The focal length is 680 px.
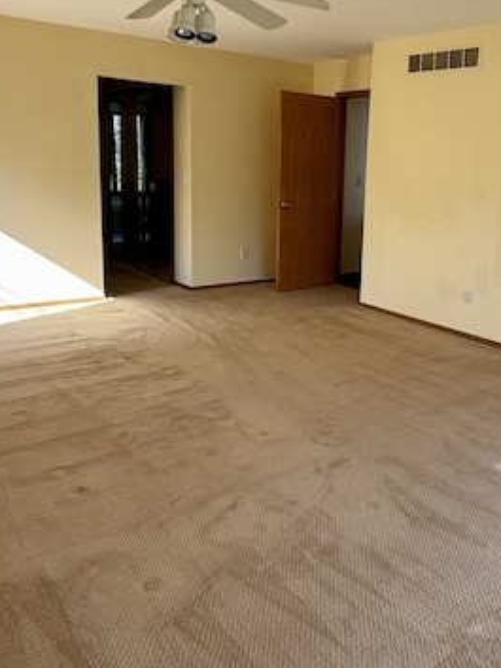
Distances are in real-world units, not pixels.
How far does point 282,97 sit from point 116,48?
1.45 metres

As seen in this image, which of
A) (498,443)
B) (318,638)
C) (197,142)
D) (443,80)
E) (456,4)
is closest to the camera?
(318,638)

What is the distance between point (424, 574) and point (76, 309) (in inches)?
166

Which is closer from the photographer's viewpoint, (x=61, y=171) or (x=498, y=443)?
(x=498, y=443)

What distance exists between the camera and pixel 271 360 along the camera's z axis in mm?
4504

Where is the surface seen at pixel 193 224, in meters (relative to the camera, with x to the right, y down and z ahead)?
(-0.49, -1.07, 6.52)

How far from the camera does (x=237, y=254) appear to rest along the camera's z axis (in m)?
6.89

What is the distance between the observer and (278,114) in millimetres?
6382

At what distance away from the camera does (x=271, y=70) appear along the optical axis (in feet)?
21.5

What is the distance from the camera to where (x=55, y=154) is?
223 inches

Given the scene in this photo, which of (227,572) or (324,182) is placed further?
(324,182)

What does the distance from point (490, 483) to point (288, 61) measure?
202 inches

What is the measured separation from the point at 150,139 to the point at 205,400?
17.2 feet

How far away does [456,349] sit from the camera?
4809 mm

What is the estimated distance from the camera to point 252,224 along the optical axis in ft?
22.6

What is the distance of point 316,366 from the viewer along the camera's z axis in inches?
173

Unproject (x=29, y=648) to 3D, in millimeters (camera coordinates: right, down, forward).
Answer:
(-591, 860, 2078)

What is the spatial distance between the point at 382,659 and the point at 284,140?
495 cm

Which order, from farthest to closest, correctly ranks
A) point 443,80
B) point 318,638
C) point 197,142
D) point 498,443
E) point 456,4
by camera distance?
point 197,142
point 443,80
point 456,4
point 498,443
point 318,638

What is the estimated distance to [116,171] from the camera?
8.84 metres

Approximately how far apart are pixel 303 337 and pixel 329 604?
9.90ft

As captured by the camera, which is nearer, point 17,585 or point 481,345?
point 17,585

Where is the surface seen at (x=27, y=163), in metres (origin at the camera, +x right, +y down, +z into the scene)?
(-1.72, -1.38, 5.59)
